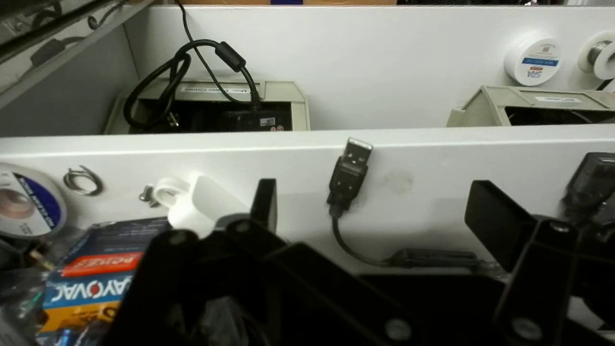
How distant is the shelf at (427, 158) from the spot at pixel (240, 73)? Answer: 0.352 m
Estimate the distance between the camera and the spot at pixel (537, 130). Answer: 0.188 m
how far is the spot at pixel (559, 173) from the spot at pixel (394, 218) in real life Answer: 0.092 m
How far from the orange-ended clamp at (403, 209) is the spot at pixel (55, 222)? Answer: not visible
